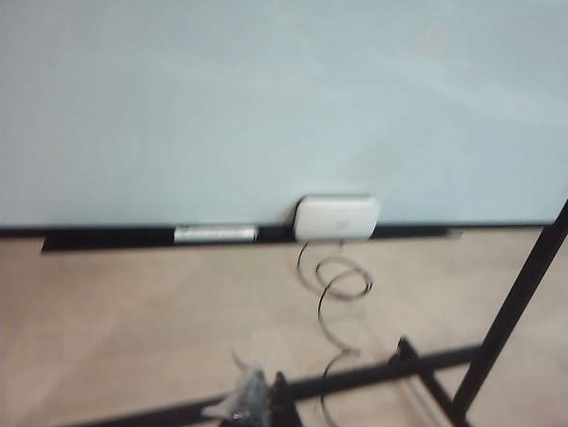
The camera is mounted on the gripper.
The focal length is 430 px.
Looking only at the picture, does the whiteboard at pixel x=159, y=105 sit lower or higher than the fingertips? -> higher
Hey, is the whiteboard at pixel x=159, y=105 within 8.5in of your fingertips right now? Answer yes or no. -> no
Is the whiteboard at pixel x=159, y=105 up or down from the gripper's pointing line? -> down
